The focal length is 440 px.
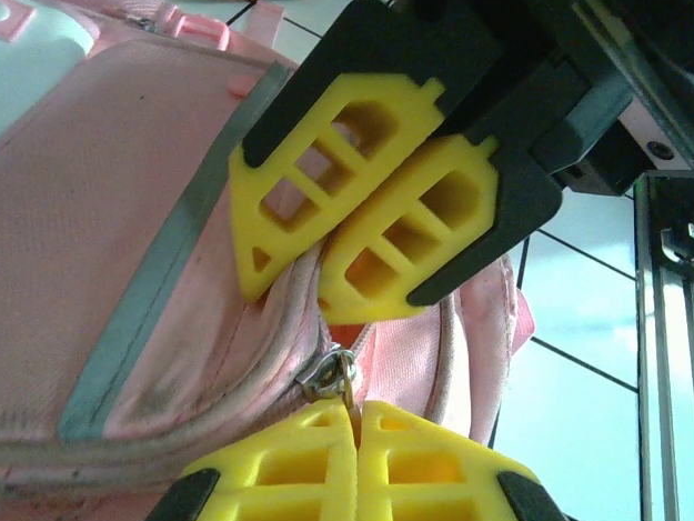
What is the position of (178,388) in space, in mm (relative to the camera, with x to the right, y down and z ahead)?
(-36, 28, 94)

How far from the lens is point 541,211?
0.291 ft

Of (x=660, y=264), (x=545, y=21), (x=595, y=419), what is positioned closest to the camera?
(x=545, y=21)

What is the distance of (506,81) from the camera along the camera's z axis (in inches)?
3.17

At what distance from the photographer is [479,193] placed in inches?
3.46

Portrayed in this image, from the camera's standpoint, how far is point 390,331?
12.7 centimetres

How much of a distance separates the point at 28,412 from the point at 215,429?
43 millimetres

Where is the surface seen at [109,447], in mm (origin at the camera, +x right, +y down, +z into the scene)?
(-49, 38, 89)

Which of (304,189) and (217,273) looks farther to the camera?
(217,273)

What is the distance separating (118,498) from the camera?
0.310ft

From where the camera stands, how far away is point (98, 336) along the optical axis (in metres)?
0.105

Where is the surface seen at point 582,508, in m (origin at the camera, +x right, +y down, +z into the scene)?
(0.132, 0.139, 0.243)

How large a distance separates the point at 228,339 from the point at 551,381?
248mm

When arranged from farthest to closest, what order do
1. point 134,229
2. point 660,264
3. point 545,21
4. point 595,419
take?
point 660,264 → point 595,419 → point 134,229 → point 545,21

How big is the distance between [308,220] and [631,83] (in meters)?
0.067

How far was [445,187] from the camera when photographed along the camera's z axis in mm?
93

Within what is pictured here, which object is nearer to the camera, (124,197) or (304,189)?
(304,189)

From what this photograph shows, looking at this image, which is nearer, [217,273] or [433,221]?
[433,221]

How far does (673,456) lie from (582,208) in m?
0.201

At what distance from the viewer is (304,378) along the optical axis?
0.296 ft

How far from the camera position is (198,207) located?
124 millimetres

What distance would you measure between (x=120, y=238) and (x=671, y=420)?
0.344 meters
